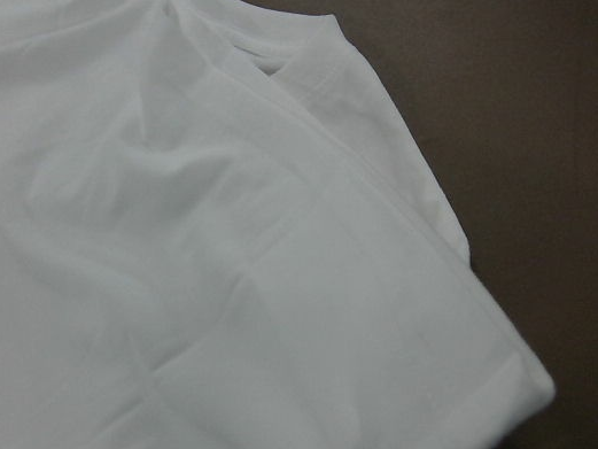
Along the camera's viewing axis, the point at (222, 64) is 29 cm out.
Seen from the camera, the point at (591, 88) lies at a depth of 23 cm.
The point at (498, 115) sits 24 cm from the camera.
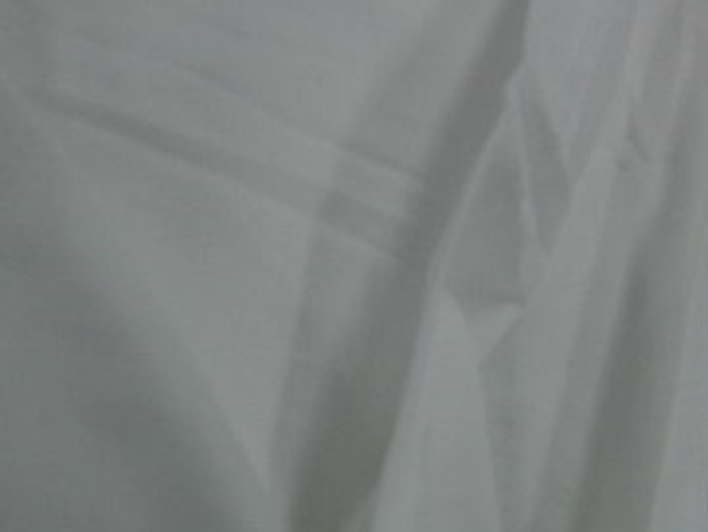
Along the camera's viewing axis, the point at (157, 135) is 19 cm out.
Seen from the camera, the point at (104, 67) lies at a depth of 20 cm.
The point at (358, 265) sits 19 cm from the camera.
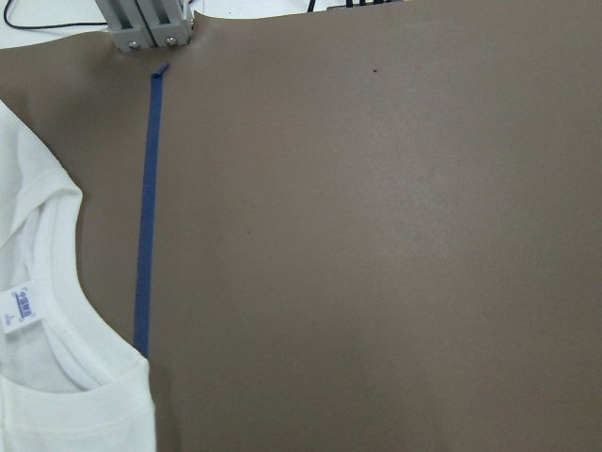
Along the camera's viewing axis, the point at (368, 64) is 37 cm out.
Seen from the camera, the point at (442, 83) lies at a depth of 35 cm.
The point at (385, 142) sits 33 cm from the camera.
